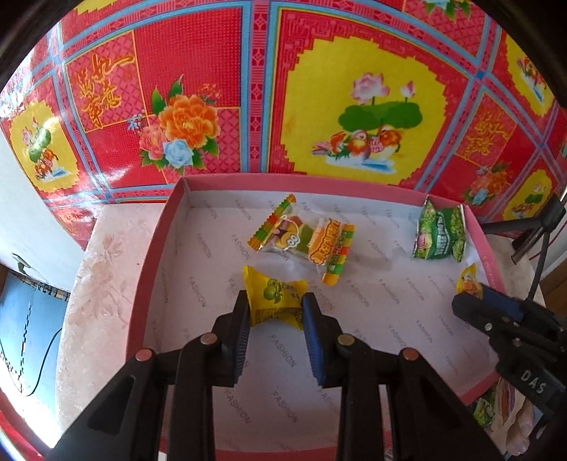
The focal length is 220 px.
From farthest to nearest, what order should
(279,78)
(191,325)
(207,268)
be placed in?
1. (207,268)
2. (191,325)
3. (279,78)

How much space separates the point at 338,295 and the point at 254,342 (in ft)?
0.20

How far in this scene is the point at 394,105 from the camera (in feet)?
0.33

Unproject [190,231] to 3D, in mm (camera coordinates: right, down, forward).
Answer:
(-62, -7, 152)

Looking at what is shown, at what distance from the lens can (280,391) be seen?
10.0cm

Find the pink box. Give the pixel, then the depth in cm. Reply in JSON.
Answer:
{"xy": [156, 255], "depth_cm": 11.6}

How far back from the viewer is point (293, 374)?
10.6 cm

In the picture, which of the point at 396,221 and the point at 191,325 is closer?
the point at 191,325

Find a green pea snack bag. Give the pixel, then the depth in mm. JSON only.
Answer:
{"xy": [439, 234], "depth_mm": 141}

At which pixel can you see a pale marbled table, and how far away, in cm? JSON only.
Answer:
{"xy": [99, 284], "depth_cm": 12.3}

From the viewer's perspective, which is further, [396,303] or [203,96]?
[396,303]

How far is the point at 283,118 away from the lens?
11.8 centimetres

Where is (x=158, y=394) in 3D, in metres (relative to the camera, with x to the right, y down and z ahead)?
(-0.043, 0.056, 0.056)

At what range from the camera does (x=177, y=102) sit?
10.4 centimetres

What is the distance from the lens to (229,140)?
5.14 inches

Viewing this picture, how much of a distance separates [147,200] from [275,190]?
0.12 meters

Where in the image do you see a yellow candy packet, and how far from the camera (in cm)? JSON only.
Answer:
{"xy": [274, 298], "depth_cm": 11.0}

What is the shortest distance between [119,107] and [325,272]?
0.17 m

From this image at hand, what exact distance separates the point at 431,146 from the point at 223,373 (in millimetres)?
190

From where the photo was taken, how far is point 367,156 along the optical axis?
13.7 cm

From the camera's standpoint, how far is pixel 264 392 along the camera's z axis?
100mm
